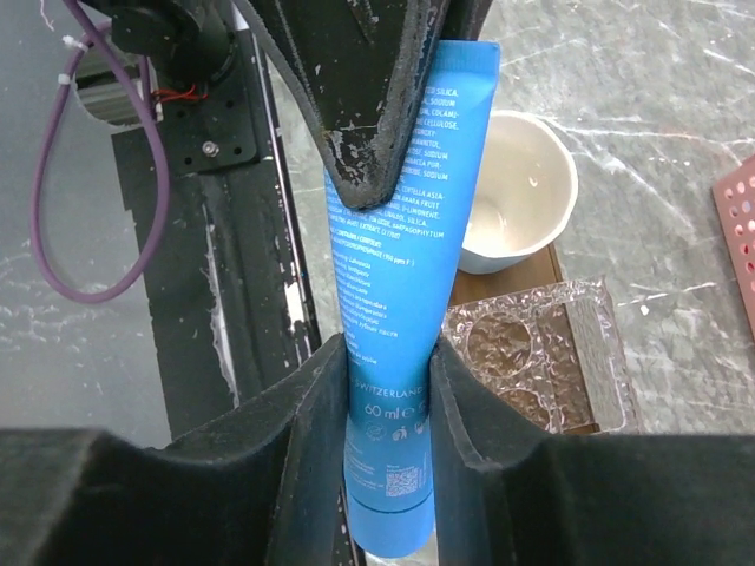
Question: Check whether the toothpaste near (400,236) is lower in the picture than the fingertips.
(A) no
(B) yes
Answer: A

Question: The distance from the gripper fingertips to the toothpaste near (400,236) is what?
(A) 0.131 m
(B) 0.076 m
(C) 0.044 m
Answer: C

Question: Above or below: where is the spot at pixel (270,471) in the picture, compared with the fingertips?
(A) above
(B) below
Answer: B

